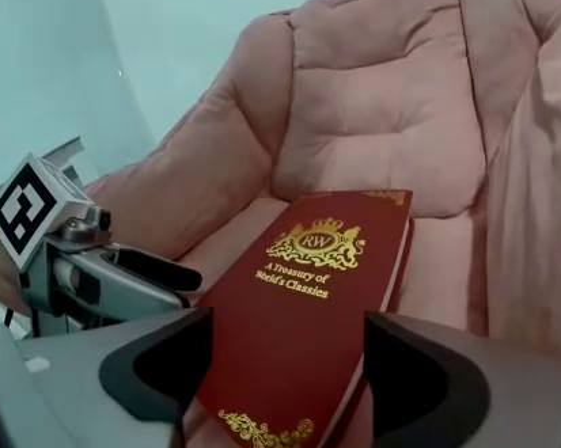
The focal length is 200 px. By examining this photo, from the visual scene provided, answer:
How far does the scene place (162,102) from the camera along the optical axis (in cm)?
106.5

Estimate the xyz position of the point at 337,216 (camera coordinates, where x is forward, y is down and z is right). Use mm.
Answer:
(213, -8, 61)

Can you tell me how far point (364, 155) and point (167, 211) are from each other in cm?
30.5

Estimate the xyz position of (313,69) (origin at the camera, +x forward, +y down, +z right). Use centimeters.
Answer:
(36.0, -32.0, 6.4)

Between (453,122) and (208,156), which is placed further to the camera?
(208,156)

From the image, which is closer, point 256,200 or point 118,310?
point 118,310

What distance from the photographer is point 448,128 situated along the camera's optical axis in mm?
196

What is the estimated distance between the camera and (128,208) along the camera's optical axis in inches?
10.13

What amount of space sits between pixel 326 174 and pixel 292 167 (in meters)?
0.072

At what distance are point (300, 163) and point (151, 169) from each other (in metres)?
0.249

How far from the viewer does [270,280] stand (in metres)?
0.179

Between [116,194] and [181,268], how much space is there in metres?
0.159

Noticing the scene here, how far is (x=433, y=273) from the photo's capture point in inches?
6.42

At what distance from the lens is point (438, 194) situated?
20.8 cm

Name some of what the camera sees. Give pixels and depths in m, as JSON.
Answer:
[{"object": "book", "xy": [314, 300], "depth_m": 0.146}, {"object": "armchair", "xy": [404, 103], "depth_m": 0.244}]

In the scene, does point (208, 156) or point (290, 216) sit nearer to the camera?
point (290, 216)

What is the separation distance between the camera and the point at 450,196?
198mm

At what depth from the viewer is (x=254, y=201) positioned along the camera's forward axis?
1.226 feet
